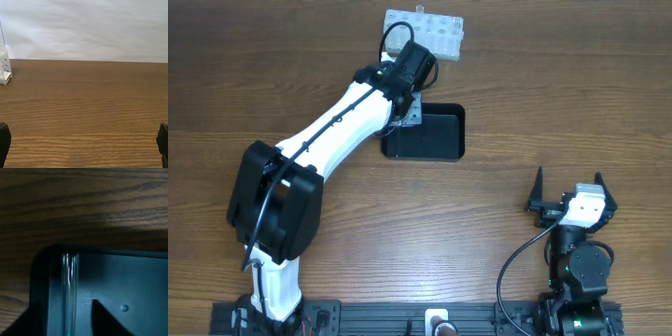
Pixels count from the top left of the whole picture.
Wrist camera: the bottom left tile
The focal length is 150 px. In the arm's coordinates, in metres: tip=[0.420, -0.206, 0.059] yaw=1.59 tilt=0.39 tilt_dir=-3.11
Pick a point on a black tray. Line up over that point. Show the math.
Black tray: at (153, 284)
Spot straight below the gripper: (67, 282)
Error right in the image: about 0.092 m
Error up in the image: about 0.000 m
Image right, in the arm's axes = (cos(yaw), sin(yaw)) = (cos(1.59), sin(1.59)) = (-0.019, 1.000)
Image up, in the arm's axes = (-sin(yaw), cos(yaw)) = (-1.000, -0.019)
Move = error right * image right + error up * image up = 0.092 * (-0.019, 1.000) + 0.000 * (-1.000, -0.019) = (-0.002, 0.092) m
Goal = tip + move = (0.420, -0.206) + (-0.002, 0.092) = (0.418, -0.114) m
Distance to move = sqrt((-0.002)^2 + 0.092^2) = 0.092 m
Already lined up (within 0.02 m)? 0.092 >= 0.02, so no
